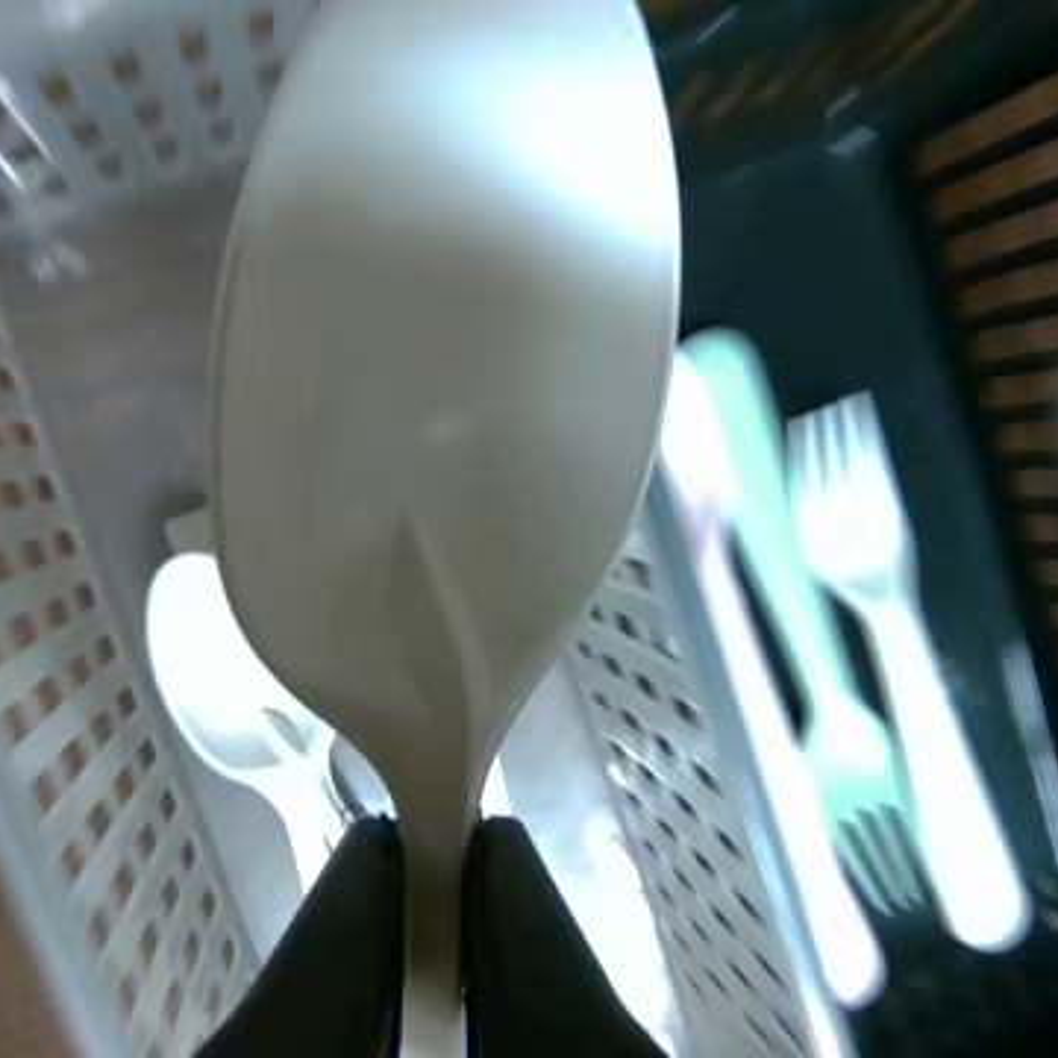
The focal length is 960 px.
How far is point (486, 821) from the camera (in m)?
0.088
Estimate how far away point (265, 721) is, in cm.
23.5
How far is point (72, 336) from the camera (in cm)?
23.5
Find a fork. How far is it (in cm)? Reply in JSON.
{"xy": [847, 504], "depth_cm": 25.3}
